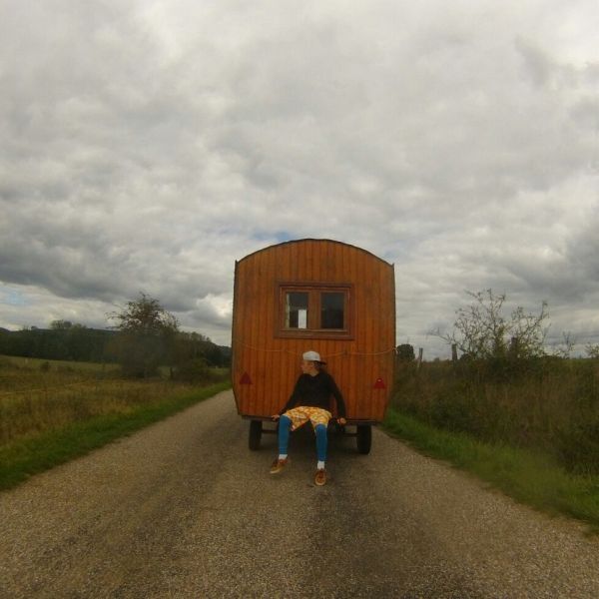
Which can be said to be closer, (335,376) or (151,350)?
(335,376)

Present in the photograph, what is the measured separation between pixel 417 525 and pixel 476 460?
3151 millimetres

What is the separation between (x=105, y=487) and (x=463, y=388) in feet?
30.3

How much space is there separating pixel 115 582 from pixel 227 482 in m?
2.88

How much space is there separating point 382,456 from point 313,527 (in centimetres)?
399

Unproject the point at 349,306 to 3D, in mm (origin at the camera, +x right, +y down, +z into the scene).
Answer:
(788, 117, 8188)

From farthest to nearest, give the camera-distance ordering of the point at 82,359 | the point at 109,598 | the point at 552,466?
1. the point at 82,359
2. the point at 552,466
3. the point at 109,598

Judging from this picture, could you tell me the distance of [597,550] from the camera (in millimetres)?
4254

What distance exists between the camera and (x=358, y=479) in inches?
268

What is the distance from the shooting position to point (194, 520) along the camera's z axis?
15.7ft

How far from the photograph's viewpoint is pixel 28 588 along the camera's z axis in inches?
131

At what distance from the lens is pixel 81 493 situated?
560cm

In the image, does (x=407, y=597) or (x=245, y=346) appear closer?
(x=407, y=597)

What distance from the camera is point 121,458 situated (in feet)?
25.0

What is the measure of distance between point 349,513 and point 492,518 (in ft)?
4.55

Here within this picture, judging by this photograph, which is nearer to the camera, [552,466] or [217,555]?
[217,555]

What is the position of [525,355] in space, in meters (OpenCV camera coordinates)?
(6.13, 1.53, 14.20)

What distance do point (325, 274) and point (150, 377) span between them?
2855 centimetres

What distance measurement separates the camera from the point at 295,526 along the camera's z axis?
476cm

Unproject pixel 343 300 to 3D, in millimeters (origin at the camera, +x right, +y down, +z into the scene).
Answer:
(698, 24, 8234)

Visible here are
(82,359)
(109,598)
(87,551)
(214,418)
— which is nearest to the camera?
(109,598)

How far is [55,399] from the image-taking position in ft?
50.2

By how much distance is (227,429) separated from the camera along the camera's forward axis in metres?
11.4
